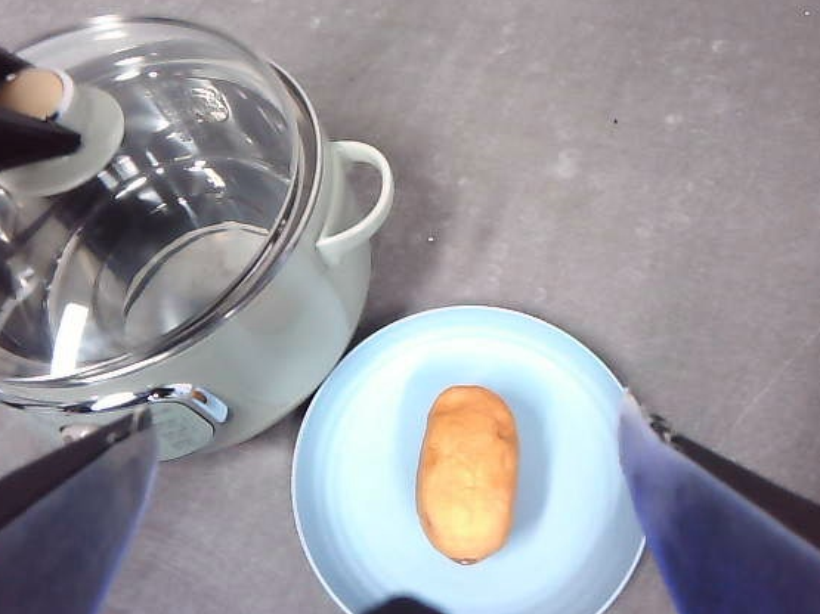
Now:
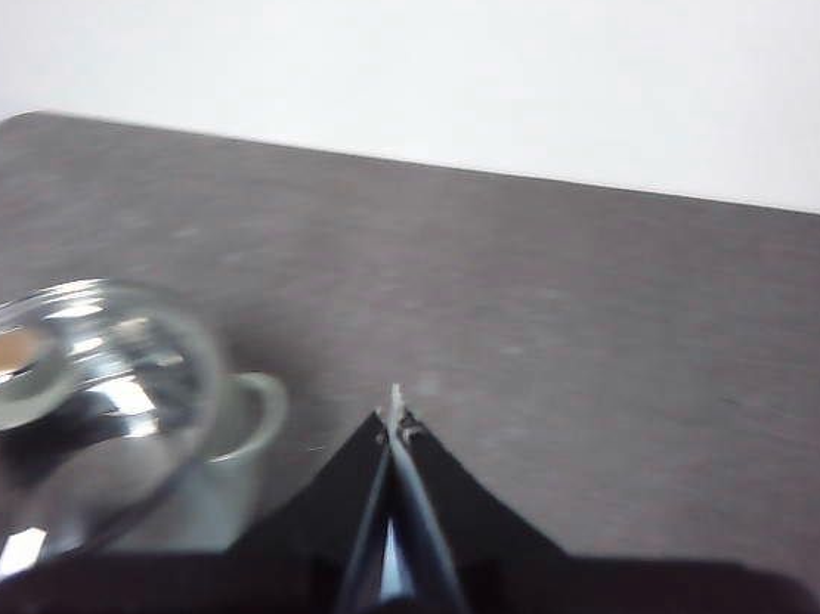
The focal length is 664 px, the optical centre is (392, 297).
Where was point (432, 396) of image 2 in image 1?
[567, 179]
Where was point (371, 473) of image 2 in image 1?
on the gripper
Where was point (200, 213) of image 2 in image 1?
out of view
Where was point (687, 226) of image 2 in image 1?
out of view
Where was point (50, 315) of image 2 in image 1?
[113, 77]
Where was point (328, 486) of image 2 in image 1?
on the gripper
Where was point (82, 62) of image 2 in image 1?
out of view
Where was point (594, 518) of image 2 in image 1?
[779, 319]
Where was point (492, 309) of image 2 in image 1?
[646, 69]
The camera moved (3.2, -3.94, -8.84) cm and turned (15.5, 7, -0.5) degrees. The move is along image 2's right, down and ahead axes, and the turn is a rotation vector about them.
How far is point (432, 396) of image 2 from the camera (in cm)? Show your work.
Same point in image 1: (567, 179)
Lens distortion: small
Corrected for the turn = (567, 179) rotated by (-15.5, -7, 0.5) degrees = (481, 362)
Disparity in x = 481 - 432 = 49 px
Pixels from centre = 481 - 392 = 89 px
Depth = (focal length * move right - pixels from centre * move ahead) / disparity = (664 * 3.2 - 89 * (-8.84)) / 49 = (2124.8 - (-786.76)) / 49 = 2911.56 / 49 = 59.4 cm
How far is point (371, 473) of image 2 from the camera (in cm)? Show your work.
Same point in image 1: it moves with the camera, so can't triangulate
Depth by eye ~ 10.0 cm
